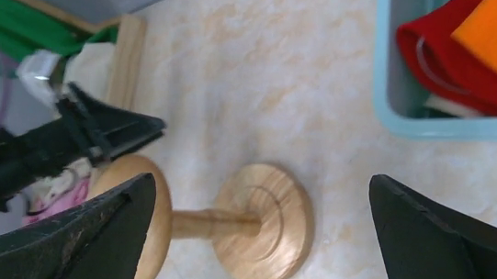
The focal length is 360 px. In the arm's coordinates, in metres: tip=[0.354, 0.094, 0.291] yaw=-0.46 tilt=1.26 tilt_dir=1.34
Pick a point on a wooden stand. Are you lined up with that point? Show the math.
Wooden stand: at (258, 228)
Spot straight below the gripper: (421, 218)
Offset right in the picture ≈ -0.185 m
Offset up in the picture ≈ -0.006 m
Picture right, in the arm's axes = (cos(yaw), sin(yaw)) = (cos(-0.46), sin(-0.46)) = (0.896, -0.444)
Picture up, in the arm's axes = (-sin(yaw), cos(yaw)) = (0.444, 0.896)
Move = offset right · picture right + offset up · picture up = -0.185 · (0.896, -0.444) + (-0.006) · (0.444, 0.896) = (-0.168, 0.077) m
Goal = tip + move = (0.354, 0.094) + (-0.168, 0.077) = (0.186, 0.171) m
Distance to move = √((-0.168)² + 0.077²) = 0.185 m
Lined up (within 0.02 m)? 0.185 ≥ 0.02, so no
